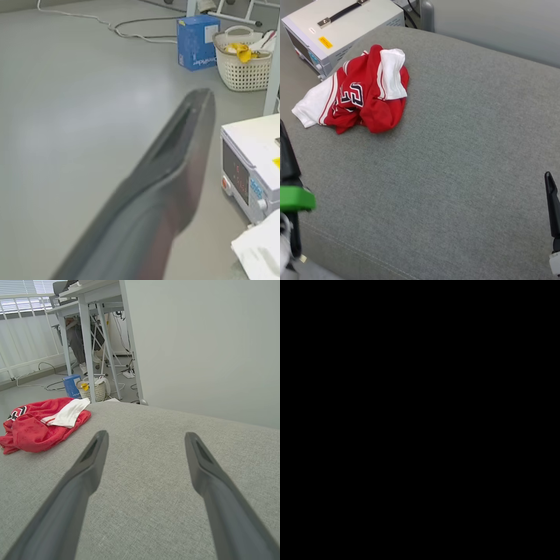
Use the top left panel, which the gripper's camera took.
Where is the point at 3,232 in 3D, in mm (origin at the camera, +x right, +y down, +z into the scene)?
(-248, 171, 974)

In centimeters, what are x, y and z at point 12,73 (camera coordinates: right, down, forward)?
(-42.9, -24.2, 169.4)

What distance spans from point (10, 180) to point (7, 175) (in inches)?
0.99

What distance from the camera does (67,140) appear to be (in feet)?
4.077

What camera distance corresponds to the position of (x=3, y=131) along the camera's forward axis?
1.328 meters

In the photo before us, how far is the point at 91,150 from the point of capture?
1179mm

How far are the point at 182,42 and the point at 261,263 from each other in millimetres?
1256

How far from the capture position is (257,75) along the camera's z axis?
4.167 ft

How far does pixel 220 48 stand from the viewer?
135.3 cm

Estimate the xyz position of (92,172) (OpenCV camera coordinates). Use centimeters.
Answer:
(-10.0, 7.1, 109.8)

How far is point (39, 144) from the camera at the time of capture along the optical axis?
1.246 m

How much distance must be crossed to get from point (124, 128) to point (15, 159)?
10.49 inches

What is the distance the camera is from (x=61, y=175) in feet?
3.650

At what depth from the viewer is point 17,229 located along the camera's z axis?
38.40 inches

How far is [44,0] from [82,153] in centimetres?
158.8

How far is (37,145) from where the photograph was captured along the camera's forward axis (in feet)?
4.066

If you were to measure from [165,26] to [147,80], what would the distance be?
64.1cm
